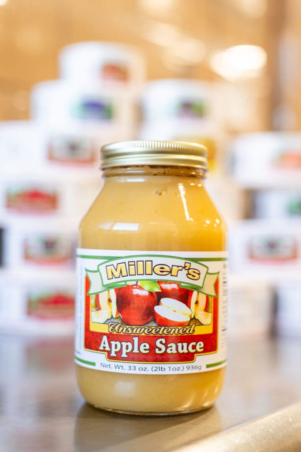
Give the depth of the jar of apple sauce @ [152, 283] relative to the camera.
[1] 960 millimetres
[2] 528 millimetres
2
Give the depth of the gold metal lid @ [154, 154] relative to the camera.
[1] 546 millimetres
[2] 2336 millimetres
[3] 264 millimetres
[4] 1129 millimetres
1
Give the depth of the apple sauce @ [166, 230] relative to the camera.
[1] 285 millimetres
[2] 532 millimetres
2
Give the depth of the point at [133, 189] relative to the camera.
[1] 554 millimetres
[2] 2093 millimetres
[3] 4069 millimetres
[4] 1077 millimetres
1
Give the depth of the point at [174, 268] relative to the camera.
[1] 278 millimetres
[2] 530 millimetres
2
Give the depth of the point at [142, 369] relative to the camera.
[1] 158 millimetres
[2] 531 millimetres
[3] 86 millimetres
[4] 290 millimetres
2
